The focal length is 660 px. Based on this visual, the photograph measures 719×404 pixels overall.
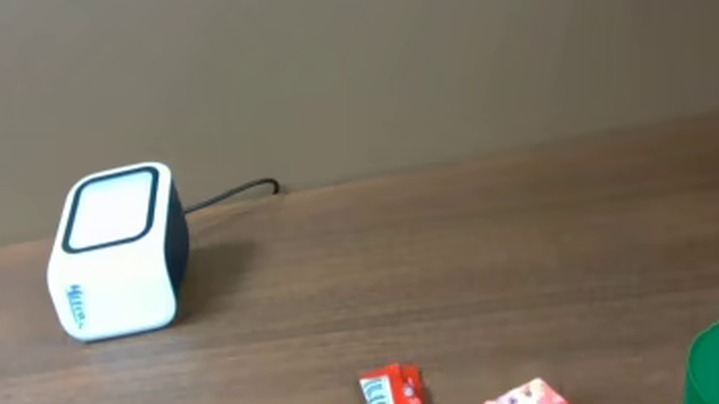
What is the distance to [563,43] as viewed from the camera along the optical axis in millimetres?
586

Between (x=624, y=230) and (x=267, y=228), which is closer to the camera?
(x=624, y=230)

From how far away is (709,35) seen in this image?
22.98 inches

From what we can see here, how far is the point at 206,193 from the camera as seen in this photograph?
651 millimetres

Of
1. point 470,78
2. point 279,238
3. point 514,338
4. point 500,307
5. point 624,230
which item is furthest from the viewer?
point 470,78

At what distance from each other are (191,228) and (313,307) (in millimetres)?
205

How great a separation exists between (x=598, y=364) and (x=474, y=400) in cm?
6.9

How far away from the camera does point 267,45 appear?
1.920 feet

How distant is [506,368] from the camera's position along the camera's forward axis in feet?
1.21

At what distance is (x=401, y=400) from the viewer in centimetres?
34.5

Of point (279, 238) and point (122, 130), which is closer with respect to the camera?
point (279, 238)

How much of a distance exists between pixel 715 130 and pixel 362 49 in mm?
307

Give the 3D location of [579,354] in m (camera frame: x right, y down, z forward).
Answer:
(0.119, 0.083, 0.369)

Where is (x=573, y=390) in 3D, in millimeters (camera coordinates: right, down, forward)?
(109, 97, 346)

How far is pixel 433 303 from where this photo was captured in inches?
17.13

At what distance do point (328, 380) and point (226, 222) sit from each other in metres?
0.26

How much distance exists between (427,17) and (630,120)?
0.21m

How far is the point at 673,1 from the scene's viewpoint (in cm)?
57.1

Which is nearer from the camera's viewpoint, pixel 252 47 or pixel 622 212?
pixel 622 212

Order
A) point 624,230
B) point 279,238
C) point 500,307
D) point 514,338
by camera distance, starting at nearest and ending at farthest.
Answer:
point 514,338, point 500,307, point 624,230, point 279,238

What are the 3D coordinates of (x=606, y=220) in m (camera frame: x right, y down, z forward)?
(0.175, 0.013, 0.484)

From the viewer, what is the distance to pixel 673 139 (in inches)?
22.75

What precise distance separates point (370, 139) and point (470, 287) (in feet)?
0.74
